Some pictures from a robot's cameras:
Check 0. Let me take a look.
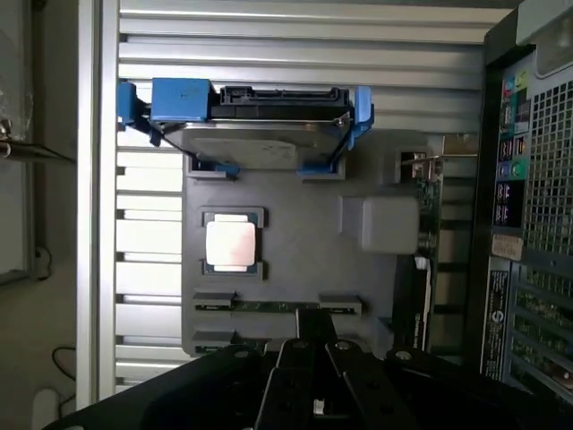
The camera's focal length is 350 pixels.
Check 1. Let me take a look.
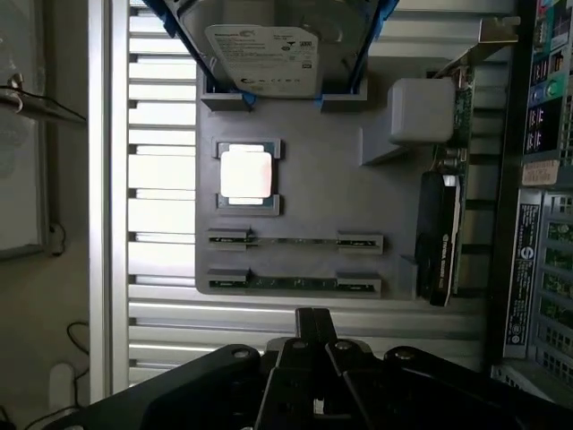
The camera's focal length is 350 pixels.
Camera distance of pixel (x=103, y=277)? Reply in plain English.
The picture puts pixel (x=103, y=277) at a depth of 32.4 cm.
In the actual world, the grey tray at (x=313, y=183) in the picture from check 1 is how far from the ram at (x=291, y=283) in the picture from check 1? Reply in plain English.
The grey tray at (x=313, y=183) in the picture from check 1 and the ram at (x=291, y=283) in the picture from check 1 are 8.9 cm apart.
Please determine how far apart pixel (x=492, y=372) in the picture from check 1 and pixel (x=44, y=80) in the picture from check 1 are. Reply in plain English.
A string stretched from pixel (x=492, y=372) in the picture from check 1 to pixel (x=44, y=80) in the picture from check 1 would measure 142.1 cm.
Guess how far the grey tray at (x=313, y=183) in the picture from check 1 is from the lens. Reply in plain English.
The distance between the lens and the grey tray at (x=313, y=183) in the picture from check 1 is 30.4 cm.
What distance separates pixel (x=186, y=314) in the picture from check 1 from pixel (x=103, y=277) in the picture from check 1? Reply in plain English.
The vector from pixel (x=186, y=314) in the picture from check 1 to pixel (x=103, y=277) in the picture from check 1 has a length of 8.5 cm.
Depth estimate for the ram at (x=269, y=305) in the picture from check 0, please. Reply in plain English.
Looking through the camera, the ram at (x=269, y=305) in the picture from check 0 is about 31.8 cm away.
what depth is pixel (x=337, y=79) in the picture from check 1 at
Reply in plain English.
Pixel (x=337, y=79) in the picture from check 1 appears at a camera distance of 25.3 cm.
